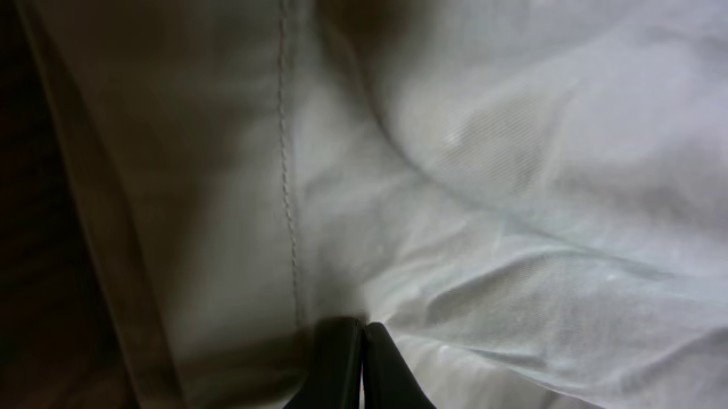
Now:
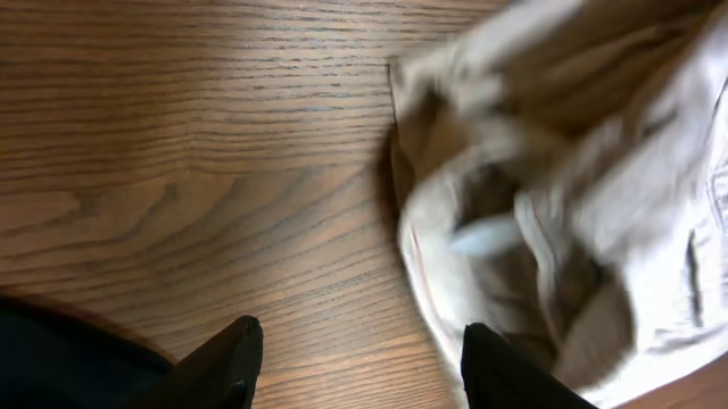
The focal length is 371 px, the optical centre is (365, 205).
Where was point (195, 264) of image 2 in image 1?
out of view
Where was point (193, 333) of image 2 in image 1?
out of view
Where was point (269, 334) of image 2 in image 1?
out of view
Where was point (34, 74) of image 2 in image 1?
out of view
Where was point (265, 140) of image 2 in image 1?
out of view
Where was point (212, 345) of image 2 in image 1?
on the gripper
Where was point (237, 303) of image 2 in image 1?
out of view
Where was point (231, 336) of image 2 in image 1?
on the gripper
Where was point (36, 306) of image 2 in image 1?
out of view
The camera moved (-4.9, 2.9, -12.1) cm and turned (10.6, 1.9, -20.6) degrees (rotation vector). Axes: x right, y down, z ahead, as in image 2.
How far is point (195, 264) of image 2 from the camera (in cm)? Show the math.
In image 1: out of view, so can't triangulate
Depth ~ 18.6 cm
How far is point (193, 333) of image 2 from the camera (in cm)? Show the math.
In image 1: out of view, so can't triangulate
Depth ~ 19.9 cm
